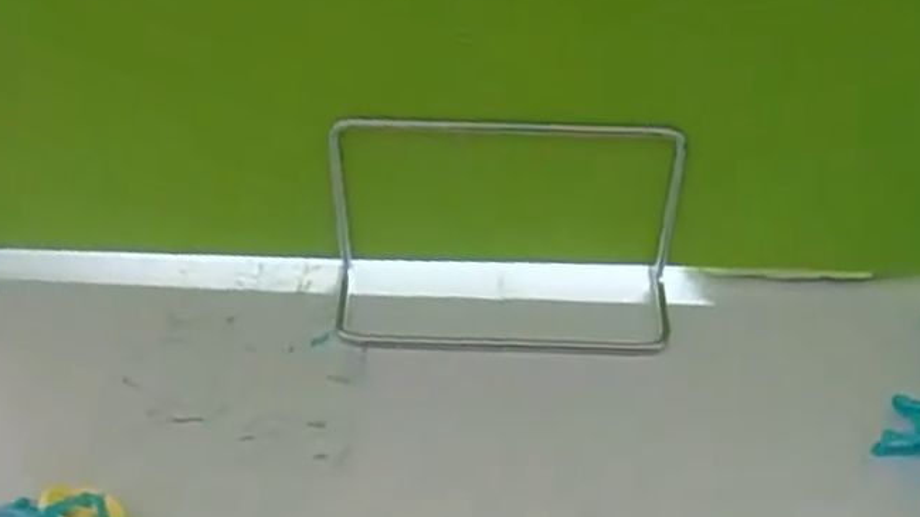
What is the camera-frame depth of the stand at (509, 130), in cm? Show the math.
Edge pixels: (335, 231), (672, 242)
Actual size across the line of sight: about 14.4 cm
Apparent size = sqrt((672 - 335)^2 + (242 - 231)^2) = 337 px
Focal length: about 1050 px
Distance from the camera = focal length * actual size / apparent size = 1050 * 14.4 / 337 = 44.9 cm
